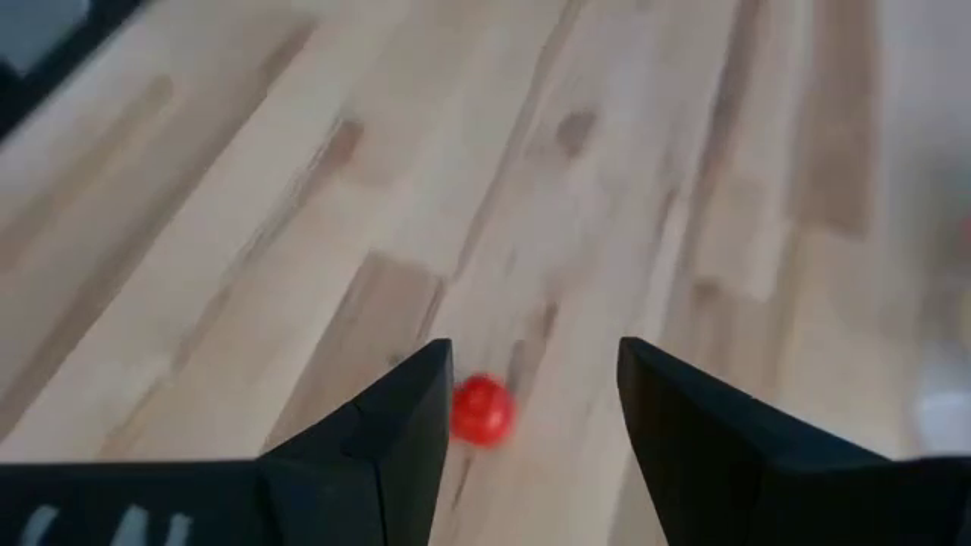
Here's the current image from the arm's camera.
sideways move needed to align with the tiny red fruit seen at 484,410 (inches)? 0.5 in to the left
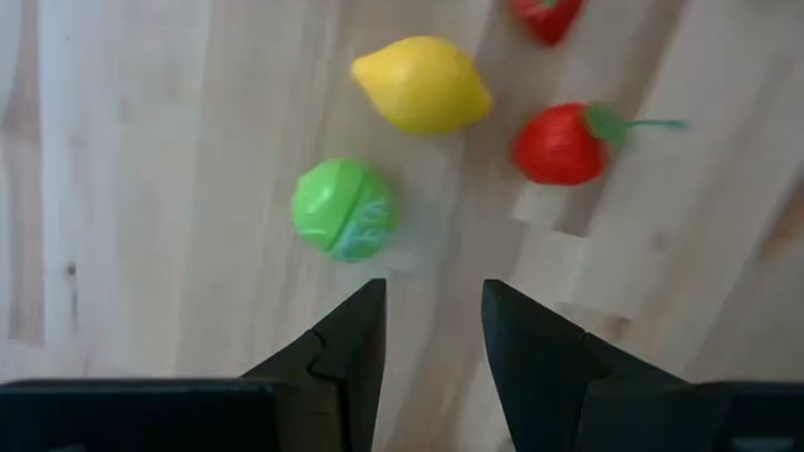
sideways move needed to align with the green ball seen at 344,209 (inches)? 1.5 in to the left
